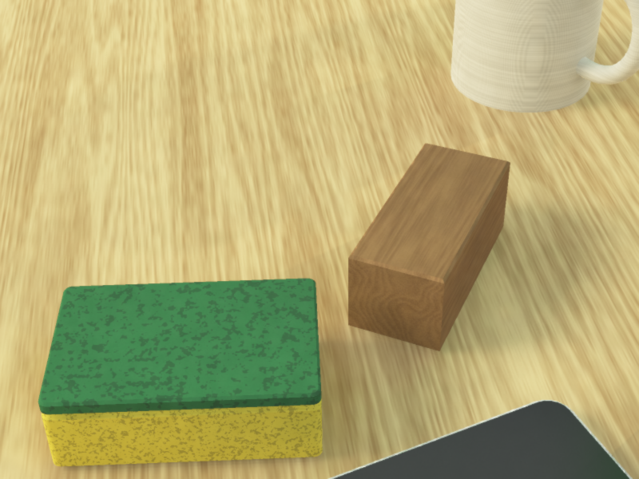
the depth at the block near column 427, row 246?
roughly 433mm
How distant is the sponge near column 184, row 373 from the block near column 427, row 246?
roughly 113mm
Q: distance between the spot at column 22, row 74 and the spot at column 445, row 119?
roughly 246mm
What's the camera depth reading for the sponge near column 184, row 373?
roughly 384mm
